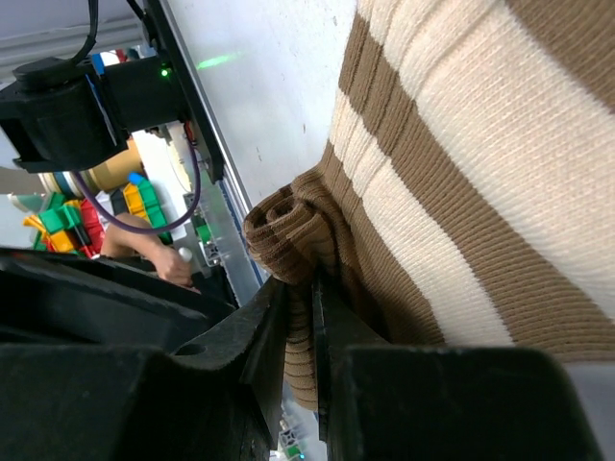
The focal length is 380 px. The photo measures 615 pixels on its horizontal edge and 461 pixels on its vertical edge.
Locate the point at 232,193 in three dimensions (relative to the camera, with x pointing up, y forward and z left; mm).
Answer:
(34, 370, 82)

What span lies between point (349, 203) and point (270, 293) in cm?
3.6

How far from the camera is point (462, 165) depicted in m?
0.07

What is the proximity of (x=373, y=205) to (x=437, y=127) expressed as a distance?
3.3 cm

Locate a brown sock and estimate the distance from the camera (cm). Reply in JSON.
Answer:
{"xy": [461, 144], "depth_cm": 6.4}

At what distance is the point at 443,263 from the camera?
8.2 centimetres

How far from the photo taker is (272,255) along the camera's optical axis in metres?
0.12

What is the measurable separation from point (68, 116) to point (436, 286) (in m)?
0.34

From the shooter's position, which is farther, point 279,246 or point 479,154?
point 279,246

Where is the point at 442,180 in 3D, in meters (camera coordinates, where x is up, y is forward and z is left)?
(0.009, 0.072, -0.024)

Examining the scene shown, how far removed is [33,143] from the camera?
1.037ft

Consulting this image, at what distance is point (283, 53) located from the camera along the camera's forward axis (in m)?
0.14

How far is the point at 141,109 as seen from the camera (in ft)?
1.14

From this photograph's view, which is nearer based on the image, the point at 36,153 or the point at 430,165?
the point at 430,165

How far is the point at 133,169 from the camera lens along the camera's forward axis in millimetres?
2313

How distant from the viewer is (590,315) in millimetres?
59

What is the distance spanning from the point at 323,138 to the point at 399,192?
0.06m

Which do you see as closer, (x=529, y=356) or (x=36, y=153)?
(x=529, y=356)
